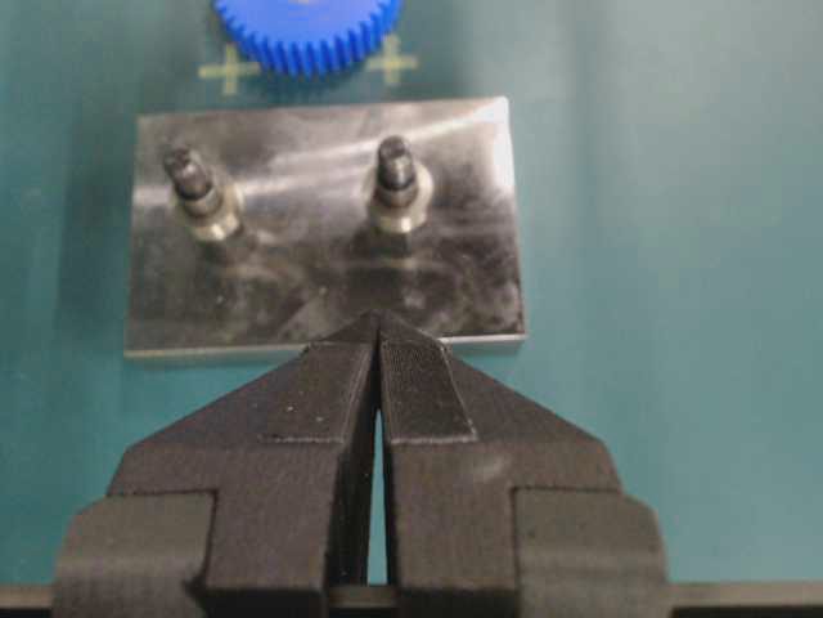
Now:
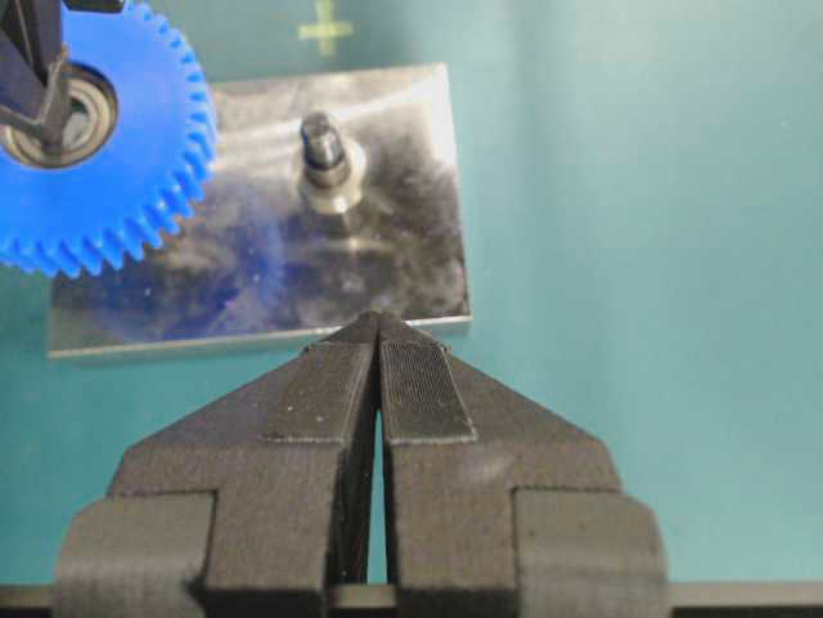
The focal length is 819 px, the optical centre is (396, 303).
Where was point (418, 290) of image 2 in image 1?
[475, 308]
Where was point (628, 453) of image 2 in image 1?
[671, 474]
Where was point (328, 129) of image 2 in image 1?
[403, 152]
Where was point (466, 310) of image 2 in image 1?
[520, 329]
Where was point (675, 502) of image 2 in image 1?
[716, 524]
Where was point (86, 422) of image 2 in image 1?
[153, 422]
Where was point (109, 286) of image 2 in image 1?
[184, 293]
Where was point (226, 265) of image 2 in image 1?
[294, 278]
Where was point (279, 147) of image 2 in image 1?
[348, 169]
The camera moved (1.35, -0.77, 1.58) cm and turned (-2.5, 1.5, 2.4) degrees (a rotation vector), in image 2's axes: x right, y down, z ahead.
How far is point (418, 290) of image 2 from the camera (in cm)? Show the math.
Same point in image 1: (475, 308)
Lens distortion: small
Corrected for the turn = (475, 308) rotated by (2.5, -1.5, -2.4) degrees = (453, 269)
Parallax in x = 453 - 418 = 35 px
Pixels from centre = 453 - 396 = 57 px
Depth = (focal length * move right - pixels from centre * move ahead) / parallax = (819 * 1.35 - 57 * 1.58) / 35 = (1105.65 - 90.06) / 35 = 1015.59 / 35 = 29.0 cm
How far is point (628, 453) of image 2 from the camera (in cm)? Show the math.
Same point in image 1: (671, 474)
Lens distortion: small
Corrected for the turn = (671, 474) rotated by (2.5, -1.5, -2.4) degrees = (651, 425)
Parallax in y = 425 - 453 = -28 px
Pixels from centre = 425 - 303 = 122 px
Depth = (focal length * move down - pixels from centre * move ahead) / parallax = (819 * (-0.77) - 122 * 1.58) / (-28) = (-630.63 - 192.76) / (-28) = -823.39 / (-28) = 29.4 cm
